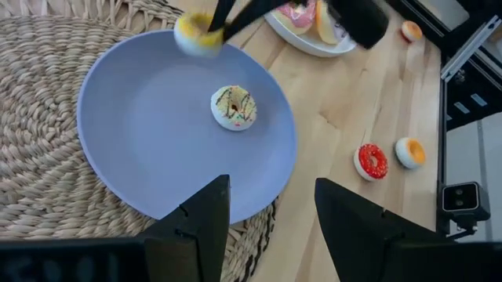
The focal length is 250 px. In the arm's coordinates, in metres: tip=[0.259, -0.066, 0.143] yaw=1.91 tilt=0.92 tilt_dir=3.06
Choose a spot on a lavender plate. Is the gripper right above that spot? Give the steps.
Lavender plate: at (159, 147)
Going straight down, the gripper lands at: (189, 228)
Error right in the image: about -0.037 m
Error up in the image: about 0.067 m
Image right, in the arm's axes = (cos(yaw), sin(yaw)) = (cos(1.91), sin(1.91)) = (-0.333, 0.943)
Image up, in the arm's axes = (-sin(yaw), cos(yaw)) = (-0.943, -0.333)
Move = error right * image right + error up * image up = -0.037 * (-0.333, 0.943) + 0.067 * (-0.943, -0.333) = (-0.051, -0.057) m
Target = tip + move = (0.259, -0.066) + (-0.051, -0.057) = (0.208, -0.123) m
Distance to move = sqrt((-0.051)^2 + (-0.057)^2) = 0.076 m
Lined up (within 0.02 m)? 0.076 >= 0.02, so no
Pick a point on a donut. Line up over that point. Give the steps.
Donut: at (232, 101)
Going straight down, the gripper lands at: (189, 228)
Error right in the image: about 0.022 m
Error up in the image: about 0.123 m
Image right, in the arm's axes = (cos(yaw), sin(yaw)) = (cos(1.91), sin(1.91)) = (-0.333, 0.943)
Image up, in the arm's axes = (-sin(yaw), cos(yaw)) = (-0.943, -0.333)
Move = error right * image right + error up * image up = 0.022 * (-0.333, 0.943) + 0.123 * (-0.943, -0.333) = (-0.123, -0.020) m
Target = tip + move = (0.259, -0.066) + (-0.123, -0.020) = (0.136, -0.086) m
Distance to move = sqrt((-0.123)^2 + (-0.020)^2) = 0.125 m
Lined up before moving (within 0.02 m)? 0.125 >= 0.02, so no
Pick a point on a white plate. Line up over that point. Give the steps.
White plate: at (306, 42)
Going straight down, the gripper lands at: (189, 228)
Error right in the image: about 0.124 m
Error up in the image: about 0.253 m
Image right, in the arm's axes = (cos(yaw), sin(yaw)) = (cos(1.91), sin(1.91)) = (-0.333, 0.943)
Image up, in the arm's axes = (-sin(yaw), cos(yaw)) = (-0.943, -0.333)
Move = error right * image right + error up * image up = 0.124 * (-0.333, 0.943) + 0.253 * (-0.943, -0.333) = (-0.280, 0.033) m
Target = tip + move = (0.259, -0.066) + (-0.280, 0.033) = (-0.021, -0.033) m
Distance to move = sqrt((-0.280)^2 + 0.033^2) = 0.282 m
Lined up before moving (within 0.02 m)? 0.282 >= 0.02, so no
